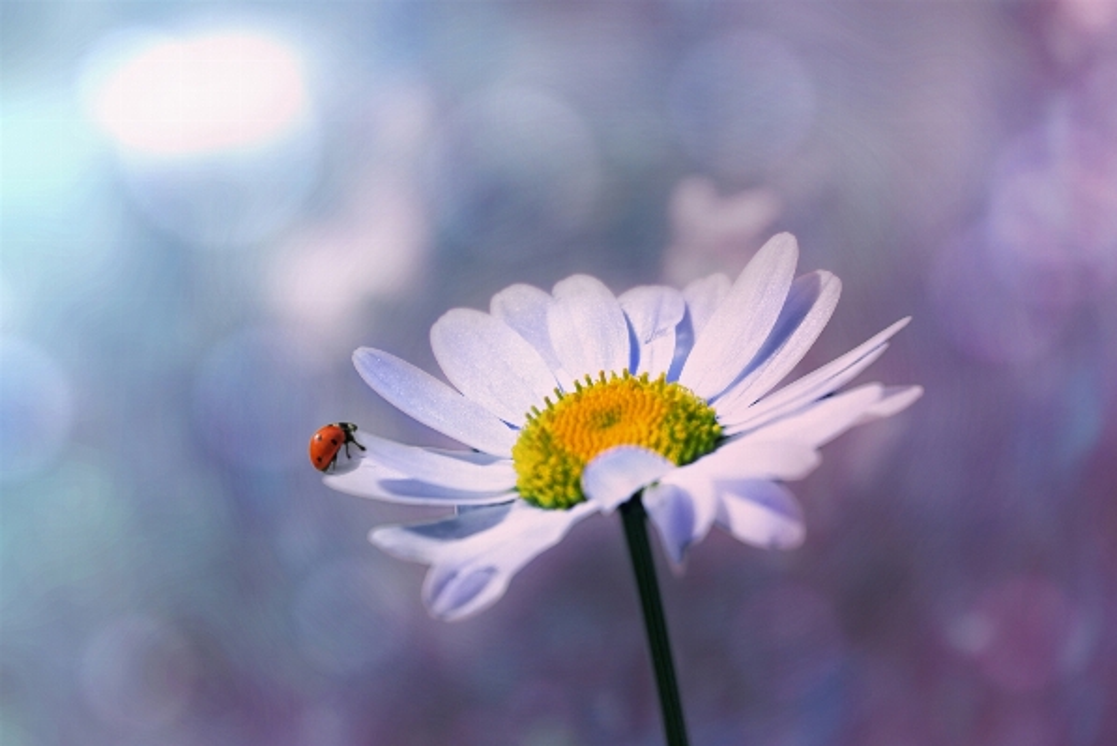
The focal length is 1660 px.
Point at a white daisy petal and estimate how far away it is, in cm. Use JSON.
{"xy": [408, 488], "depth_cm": 17.4}
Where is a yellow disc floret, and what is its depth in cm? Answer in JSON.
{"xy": [605, 430], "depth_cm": 18.4}
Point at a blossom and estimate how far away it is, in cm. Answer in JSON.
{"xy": [612, 419], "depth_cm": 18.6}
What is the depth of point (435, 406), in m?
0.194
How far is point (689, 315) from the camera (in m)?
0.202
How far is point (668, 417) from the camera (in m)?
0.183
